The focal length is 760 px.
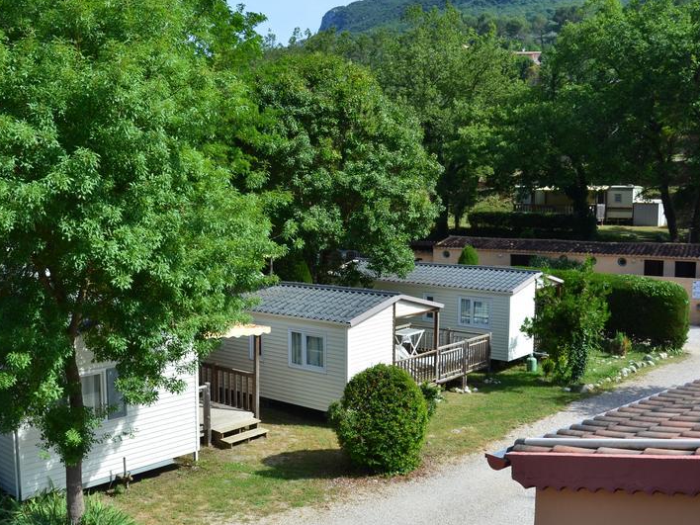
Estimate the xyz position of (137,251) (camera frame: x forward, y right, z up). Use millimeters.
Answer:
(8970, -2531, 131)

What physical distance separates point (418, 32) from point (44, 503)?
5203cm

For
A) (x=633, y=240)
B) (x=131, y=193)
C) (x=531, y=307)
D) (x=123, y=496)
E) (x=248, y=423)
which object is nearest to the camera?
(x=131, y=193)

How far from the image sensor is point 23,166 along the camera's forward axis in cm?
861

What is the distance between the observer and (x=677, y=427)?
6.42 meters

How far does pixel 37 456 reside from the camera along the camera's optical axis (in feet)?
40.3

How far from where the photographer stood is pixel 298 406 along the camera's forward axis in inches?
761

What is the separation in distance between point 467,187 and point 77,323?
36681 millimetres

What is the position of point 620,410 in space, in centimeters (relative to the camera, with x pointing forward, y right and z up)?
(769, 267, -147)

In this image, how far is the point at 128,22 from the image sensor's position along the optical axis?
10.1 metres

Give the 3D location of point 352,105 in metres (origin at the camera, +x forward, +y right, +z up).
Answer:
(25.79, 0.06, 5.27)

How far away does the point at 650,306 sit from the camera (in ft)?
89.0

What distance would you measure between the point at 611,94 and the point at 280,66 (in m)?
20.2

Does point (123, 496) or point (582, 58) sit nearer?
point (123, 496)

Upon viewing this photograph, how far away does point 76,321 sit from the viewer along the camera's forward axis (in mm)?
10537

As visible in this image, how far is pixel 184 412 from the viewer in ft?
47.0

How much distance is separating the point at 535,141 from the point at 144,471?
33.0 m

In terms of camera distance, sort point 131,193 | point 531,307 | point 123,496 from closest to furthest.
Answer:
point 131,193, point 123,496, point 531,307

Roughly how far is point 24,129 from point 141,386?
3986mm

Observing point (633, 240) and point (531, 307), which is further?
point (633, 240)

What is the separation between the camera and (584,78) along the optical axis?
48.6 m

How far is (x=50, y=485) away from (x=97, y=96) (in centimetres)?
707

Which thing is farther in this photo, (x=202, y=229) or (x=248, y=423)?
(x=248, y=423)
